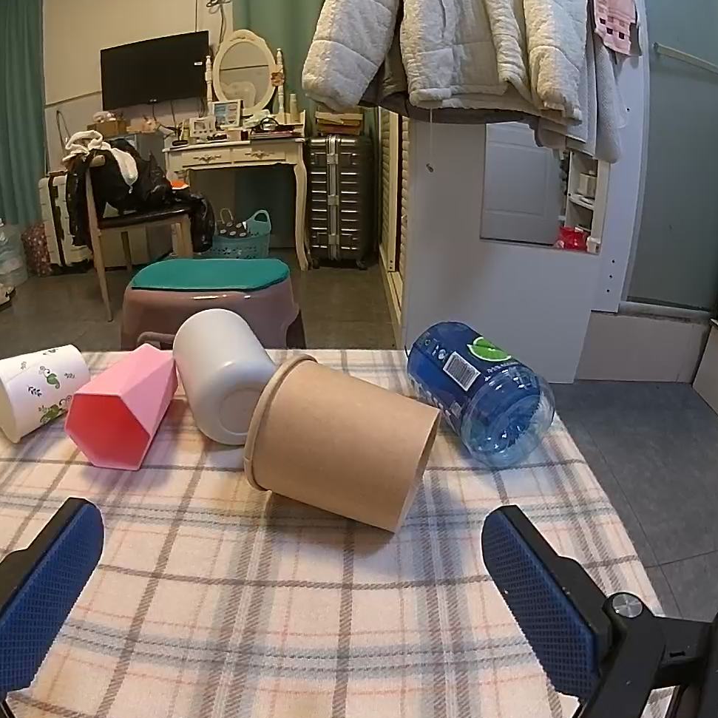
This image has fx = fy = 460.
(1) If the wrist turned the camera away from the teal cushion at x=169, y=274, would it be turning right or left? Answer in JSON.
Solution: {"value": "right"}
(2) If the photo is flipped horizontally, on which side of the brown paper cup at x=341, y=444 would the pink hexagonal cup at x=116, y=414 appear: left or right? Answer in JSON.
Solution: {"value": "right"}
(3) If the brown paper cup at x=341, y=444 tows the plain white cup at x=222, y=364 behind it, which way is the pair heading in the image, left or right? Answer in JSON.
Solution: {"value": "right"}
(4) For someone looking through this camera's viewfinder, is the pink hexagonal cup at x=116, y=414 on their right or left? Answer in JSON.
Solution: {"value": "left"}
